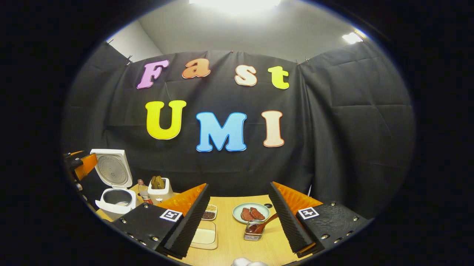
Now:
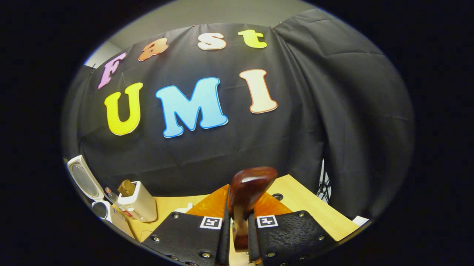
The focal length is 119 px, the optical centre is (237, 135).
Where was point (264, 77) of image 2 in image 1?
[280, 118]
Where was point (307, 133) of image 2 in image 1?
[301, 166]
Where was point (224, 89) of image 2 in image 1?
[248, 124]
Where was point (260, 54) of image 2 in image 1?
[281, 95]
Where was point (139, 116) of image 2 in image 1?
[179, 130]
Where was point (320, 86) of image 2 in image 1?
[321, 131]
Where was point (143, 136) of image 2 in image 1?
[178, 145]
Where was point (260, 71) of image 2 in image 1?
[278, 113]
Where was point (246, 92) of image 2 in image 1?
[263, 129]
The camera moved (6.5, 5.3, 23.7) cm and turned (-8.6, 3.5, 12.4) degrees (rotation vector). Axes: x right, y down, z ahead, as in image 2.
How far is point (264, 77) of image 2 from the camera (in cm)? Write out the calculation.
Match in image 1: (280, 118)
Lens distortion: too large to triangulate
Estimated depth: about 61.9 cm
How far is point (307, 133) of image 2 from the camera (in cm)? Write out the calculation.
Match in image 1: (301, 166)
Lens distortion: too large to triangulate
Estimated depth: about 62.9 cm
